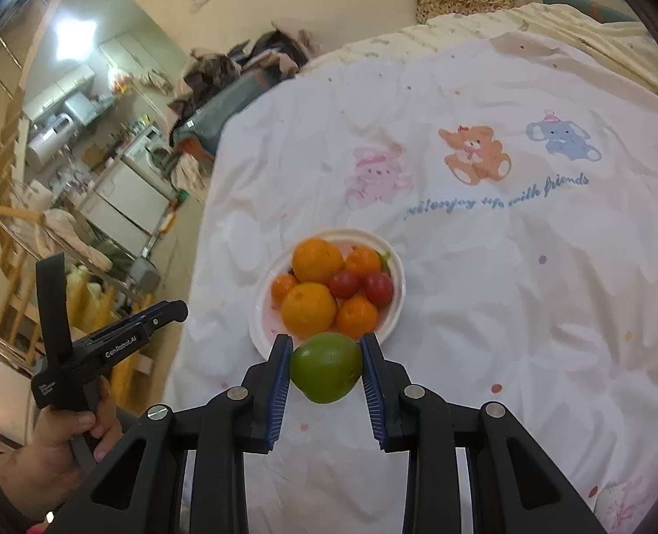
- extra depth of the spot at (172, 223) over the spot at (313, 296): 1958 mm
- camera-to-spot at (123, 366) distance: 1119 mm
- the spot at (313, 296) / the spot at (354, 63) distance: 798 mm
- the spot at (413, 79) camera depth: 527 mm
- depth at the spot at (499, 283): 235 mm
